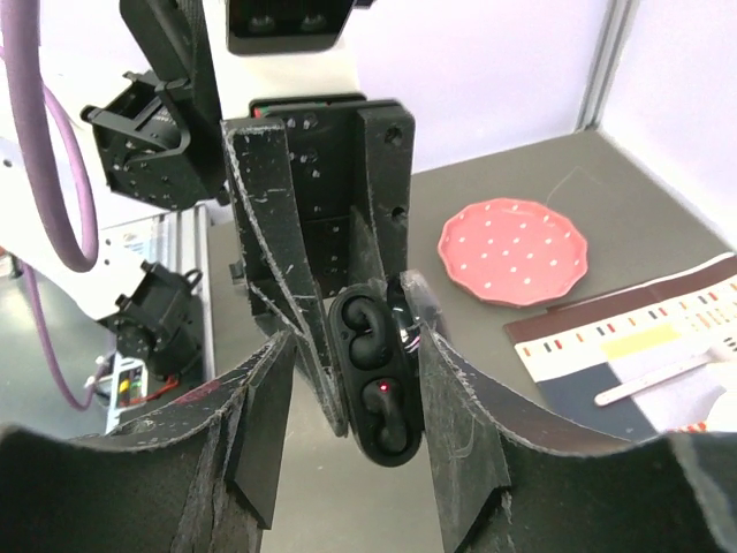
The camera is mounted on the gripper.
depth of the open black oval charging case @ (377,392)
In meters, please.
0.160
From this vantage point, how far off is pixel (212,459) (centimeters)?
6.7
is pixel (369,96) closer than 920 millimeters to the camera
Yes
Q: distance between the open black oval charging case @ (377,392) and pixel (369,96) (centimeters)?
64.2
